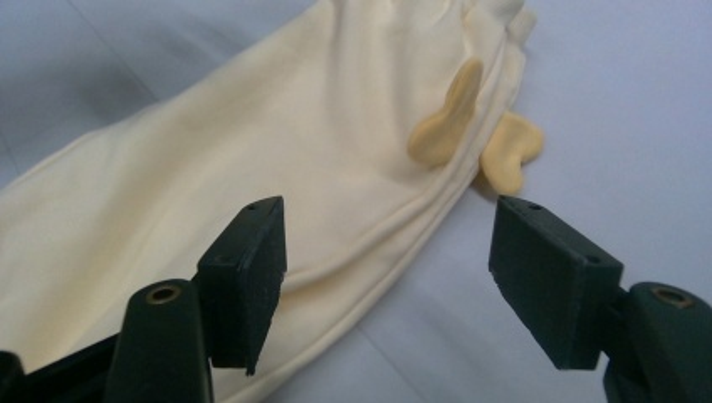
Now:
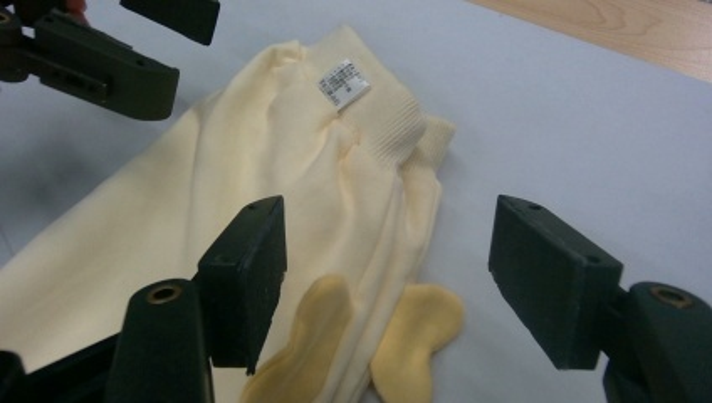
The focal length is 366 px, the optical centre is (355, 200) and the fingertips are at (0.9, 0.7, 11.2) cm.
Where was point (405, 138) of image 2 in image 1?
[510, 7]
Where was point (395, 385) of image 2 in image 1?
[499, 169]
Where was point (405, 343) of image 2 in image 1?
[505, 147]
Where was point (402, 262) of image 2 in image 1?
[503, 93]
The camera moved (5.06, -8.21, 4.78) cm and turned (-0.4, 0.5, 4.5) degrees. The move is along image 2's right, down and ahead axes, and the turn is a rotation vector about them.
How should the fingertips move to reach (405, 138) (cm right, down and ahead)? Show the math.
Match in image 1: (510, 7)
Lens distortion: small
Without the rotation = (510, 7) rotated by (0.4, -0.5, -4.5) degrees = (491, -7)
Shift in y = -7 − 138 = -145 px
Pixels from centre = -7 − 200 = -207 px
Depth = (focal length × move down − pixels from centre × move ahead) / shift = (366 × (-8.21) − (-207) × 4.78) / (-145) = (-3004.86 − (-989.46)) / (-145) = -2015.4 / (-145) = 13.9 cm
Right of the camera = (x − centre x) × depth / focal length = (405 − 355) × 13.9 / 366 = 1.9 cm
Down from the camera = (y − centre y) × depth / focal length = (138 − 200) × 13.9 / 366 = -2.4 cm
From the fingertips = (right, down, depth) − fingertips = (1.9, -2.4, 13.9) − (0.9, 0.7, 11.2) = (1.0, -3.1, 2.7) cm
Between the fingers? no
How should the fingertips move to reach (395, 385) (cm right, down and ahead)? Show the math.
Match in image 1: (499, 169)
Lens distortion: small
Without the rotation = (499, 169) rotated by (0.4, -0.5, -4.5) degrees = (492, 155)
Shift in y = 155 − 385 = -230 px
Pixels from centre = 155 − 200 = -45 px
Depth = (focal length × move down − pixels from centre × move ahead) / shift = (366 × (-8.21) − (-45) × 4.78) / (-230) = (-3004.86 − (-215.1)) / (-230) = -2789.76 / (-230) = 12.1 cm
Right of the camera = (x − centre x) × depth / focal length = (395 − 355) × 12.1 / 366 = 1.3 cm
Down from the camera = (y − centre y) × depth / focal length = (385 − 200) × 12.1 / 366 = 6.1 cm
From the fingertips = (right, down, depth) − fingertips = (1.3, 6.1, 12.1) − (0.9, 0.7, 11.2) = (0.4, 5.4, 0.9) cm
Between the fingers? no
